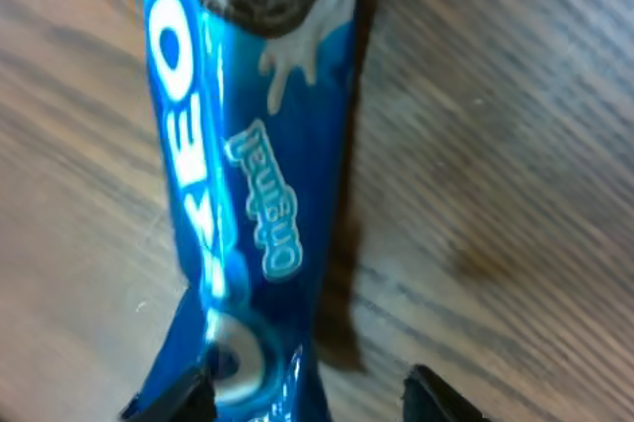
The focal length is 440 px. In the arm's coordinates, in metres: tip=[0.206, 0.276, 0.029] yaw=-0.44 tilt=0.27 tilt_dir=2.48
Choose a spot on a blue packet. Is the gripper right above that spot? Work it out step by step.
Blue packet: pixel (249, 46)
Going straight down, the gripper lands at: (316, 360)
Error right in the picture ≈ -0.011 m
Error up in the picture ≈ 0.069 m
Picture right, in the arm's axes = (cos(yaw), sin(yaw)) = (cos(-0.44), sin(-0.44)) = (0.905, -0.426)
Picture up, in the arm's axes = (-sin(yaw), cos(yaw)) = (0.426, 0.905)
Move = error right * picture right + error up * picture up = -0.011 * (0.905, -0.426) + 0.069 * (0.426, 0.905) = (0.019, 0.067) m
Goal = tip + move = (0.206, 0.276) + (0.019, 0.067) = (0.225, 0.343) m
Length of the move = sqrt(0.019^2 + 0.067^2) = 0.070 m
Lined up (within 0.02 m)? 0.070 >= 0.02, so no
